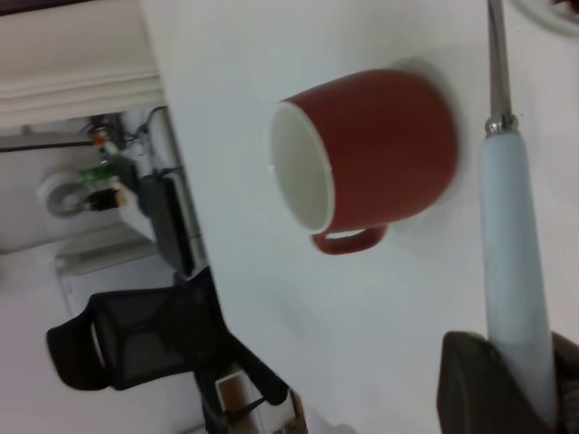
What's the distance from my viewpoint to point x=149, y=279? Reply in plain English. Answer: Depth: 3040 millimeters.
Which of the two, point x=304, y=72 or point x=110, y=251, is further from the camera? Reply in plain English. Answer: The farther one is point x=110, y=251.
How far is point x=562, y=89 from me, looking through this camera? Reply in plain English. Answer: That's 251 millimeters.
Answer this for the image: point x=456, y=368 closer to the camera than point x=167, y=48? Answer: yes
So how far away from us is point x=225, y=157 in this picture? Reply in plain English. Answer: Depth: 713 millimeters.
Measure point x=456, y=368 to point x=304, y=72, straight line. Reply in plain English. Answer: Straight line: 382 millimeters.
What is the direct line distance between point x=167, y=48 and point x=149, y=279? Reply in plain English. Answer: They're about 2376 millimeters apart.
